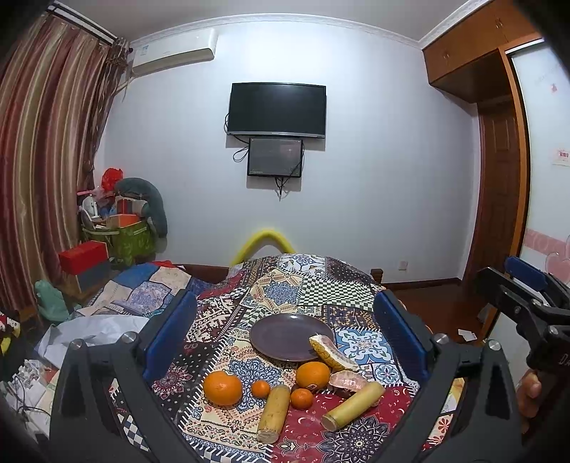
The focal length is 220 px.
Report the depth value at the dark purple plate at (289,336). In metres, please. around 0.474m
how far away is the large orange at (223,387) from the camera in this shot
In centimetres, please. around 26.4cm
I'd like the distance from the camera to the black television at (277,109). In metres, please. around 1.432m
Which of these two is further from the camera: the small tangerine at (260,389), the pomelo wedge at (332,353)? the pomelo wedge
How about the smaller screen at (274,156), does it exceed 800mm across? no
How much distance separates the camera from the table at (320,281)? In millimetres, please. around 791mm
